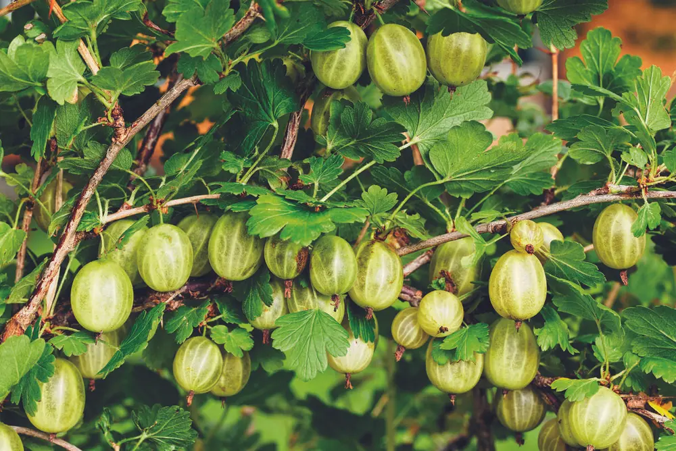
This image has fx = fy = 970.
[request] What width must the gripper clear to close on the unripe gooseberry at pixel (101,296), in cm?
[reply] 2.0 centimeters
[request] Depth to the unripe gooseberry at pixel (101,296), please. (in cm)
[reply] 31.1 centimeters
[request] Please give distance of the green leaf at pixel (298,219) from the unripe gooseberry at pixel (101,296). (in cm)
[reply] 7.0 centimeters
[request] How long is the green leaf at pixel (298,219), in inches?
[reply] 1.4 inches
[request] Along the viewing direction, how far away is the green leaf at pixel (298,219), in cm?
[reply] 29.7 centimeters
